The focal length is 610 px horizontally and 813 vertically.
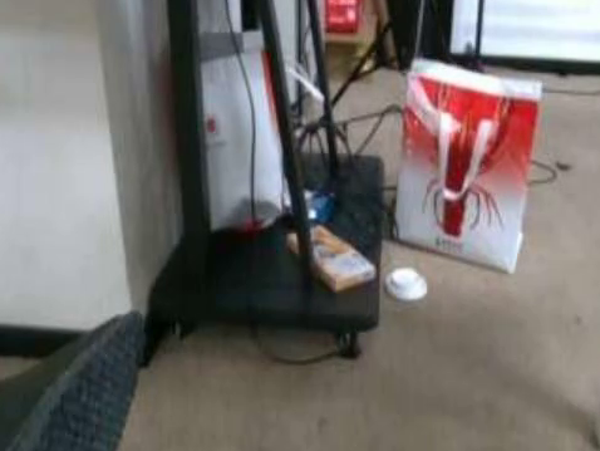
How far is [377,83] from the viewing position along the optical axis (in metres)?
2.563

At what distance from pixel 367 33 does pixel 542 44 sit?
0.854 meters

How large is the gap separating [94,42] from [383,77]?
73.48 inches

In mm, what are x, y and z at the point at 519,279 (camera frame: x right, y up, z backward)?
(479, -89, -1304)

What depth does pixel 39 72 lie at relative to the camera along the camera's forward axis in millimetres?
931

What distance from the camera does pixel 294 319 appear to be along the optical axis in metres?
1.069

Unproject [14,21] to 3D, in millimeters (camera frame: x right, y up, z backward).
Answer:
(-404, 214, -913)

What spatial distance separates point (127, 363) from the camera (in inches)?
4.19

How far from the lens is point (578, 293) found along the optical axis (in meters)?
1.267

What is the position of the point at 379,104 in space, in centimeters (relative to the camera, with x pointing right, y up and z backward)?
(30.2, 33.7, -233.0)

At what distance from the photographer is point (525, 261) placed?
1.366m

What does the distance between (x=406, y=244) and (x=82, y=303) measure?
2.369 feet

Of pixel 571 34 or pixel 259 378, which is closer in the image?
pixel 259 378

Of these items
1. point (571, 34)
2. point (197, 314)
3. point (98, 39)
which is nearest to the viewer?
point (98, 39)

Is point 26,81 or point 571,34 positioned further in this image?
point 571,34

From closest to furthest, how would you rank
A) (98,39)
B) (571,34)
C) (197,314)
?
(98,39) < (197,314) < (571,34)

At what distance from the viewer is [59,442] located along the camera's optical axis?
83 millimetres

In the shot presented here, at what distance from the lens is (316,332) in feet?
3.756

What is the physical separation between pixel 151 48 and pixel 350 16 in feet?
4.839

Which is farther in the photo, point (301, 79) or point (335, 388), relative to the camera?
point (301, 79)

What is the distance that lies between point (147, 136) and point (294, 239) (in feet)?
1.035

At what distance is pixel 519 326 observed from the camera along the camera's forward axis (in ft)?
3.817

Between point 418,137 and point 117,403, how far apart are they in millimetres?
1287
